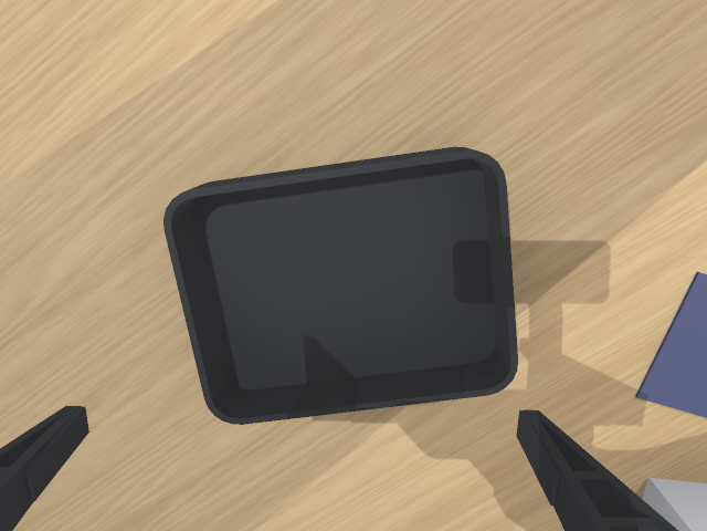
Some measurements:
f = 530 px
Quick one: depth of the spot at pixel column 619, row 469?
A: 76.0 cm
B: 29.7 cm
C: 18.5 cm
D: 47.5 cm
B
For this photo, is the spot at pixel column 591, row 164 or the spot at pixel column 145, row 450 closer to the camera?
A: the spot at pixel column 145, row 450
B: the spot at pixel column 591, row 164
B
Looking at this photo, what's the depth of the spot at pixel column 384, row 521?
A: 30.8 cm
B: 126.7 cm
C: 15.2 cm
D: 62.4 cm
A
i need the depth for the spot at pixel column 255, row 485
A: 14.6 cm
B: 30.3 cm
B
